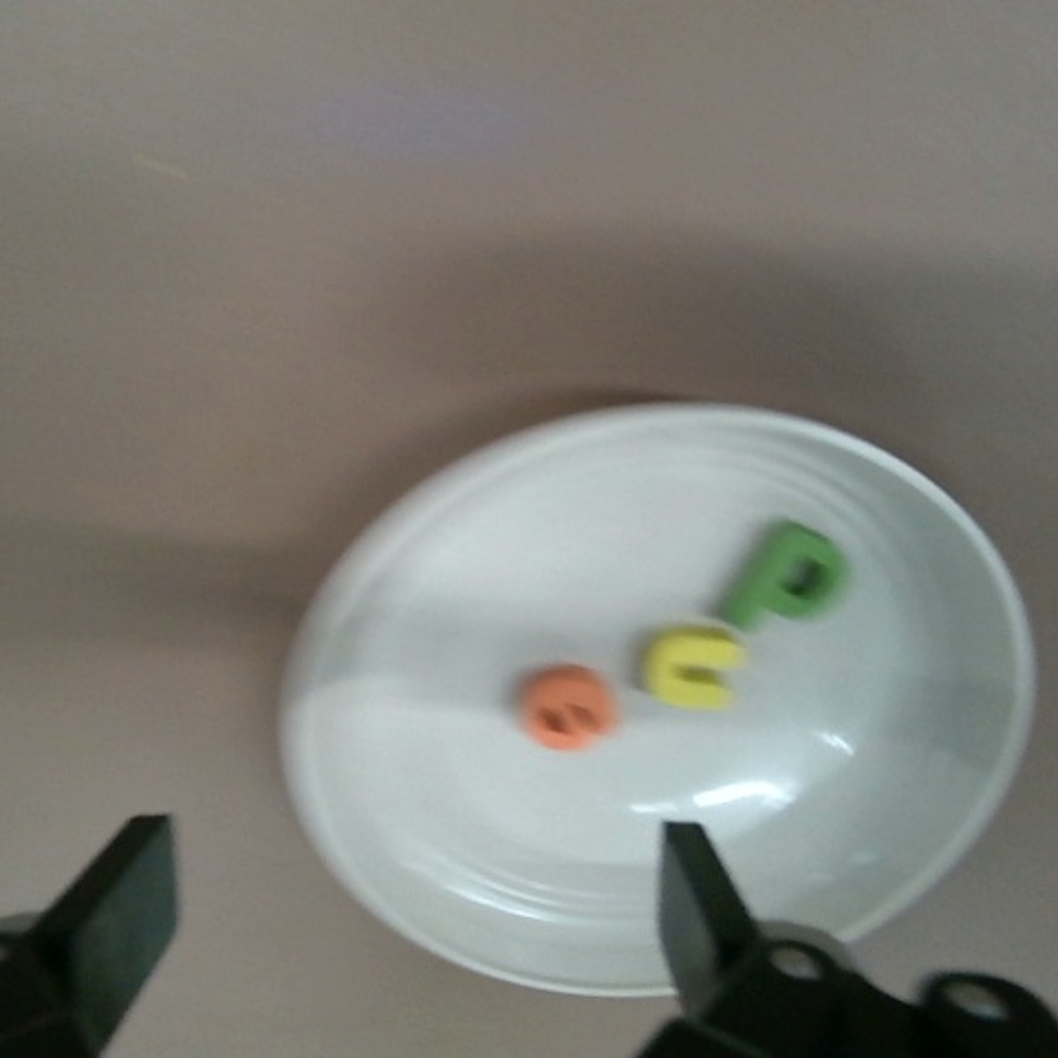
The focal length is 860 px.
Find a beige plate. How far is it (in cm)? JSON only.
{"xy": [499, 508], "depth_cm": 21.7}
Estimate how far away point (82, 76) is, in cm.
18.4
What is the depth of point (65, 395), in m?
0.216
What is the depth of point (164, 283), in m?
0.204
